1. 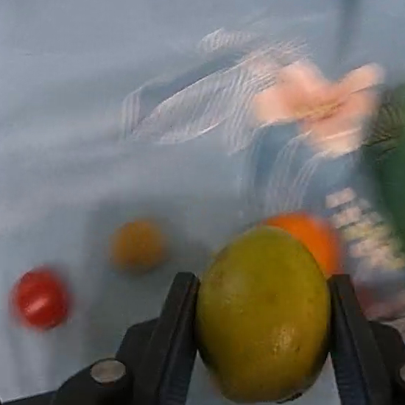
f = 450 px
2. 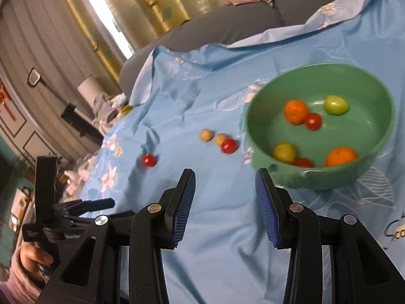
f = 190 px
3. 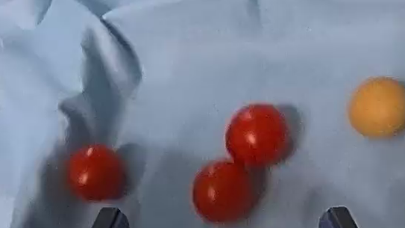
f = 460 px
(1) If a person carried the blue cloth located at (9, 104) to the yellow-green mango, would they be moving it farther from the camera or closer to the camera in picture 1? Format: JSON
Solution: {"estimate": "closer"}
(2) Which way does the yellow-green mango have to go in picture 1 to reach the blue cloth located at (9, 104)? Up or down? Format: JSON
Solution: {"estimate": "up"}
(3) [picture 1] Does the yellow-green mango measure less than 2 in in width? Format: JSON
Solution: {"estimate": true}
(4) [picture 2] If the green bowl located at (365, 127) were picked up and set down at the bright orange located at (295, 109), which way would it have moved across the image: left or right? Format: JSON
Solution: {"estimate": "left"}
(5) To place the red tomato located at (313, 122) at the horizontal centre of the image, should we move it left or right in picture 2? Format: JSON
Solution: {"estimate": "left"}
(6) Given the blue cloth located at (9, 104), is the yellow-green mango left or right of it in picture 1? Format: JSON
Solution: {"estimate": "right"}
